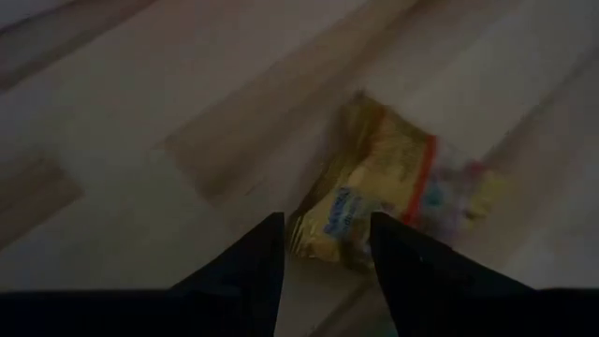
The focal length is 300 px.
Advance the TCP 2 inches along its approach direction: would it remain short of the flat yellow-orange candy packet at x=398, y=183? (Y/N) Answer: N
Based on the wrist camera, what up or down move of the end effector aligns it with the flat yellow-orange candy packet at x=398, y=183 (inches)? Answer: up by 0.4
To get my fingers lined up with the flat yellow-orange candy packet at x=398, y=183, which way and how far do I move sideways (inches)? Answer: right by 1.1
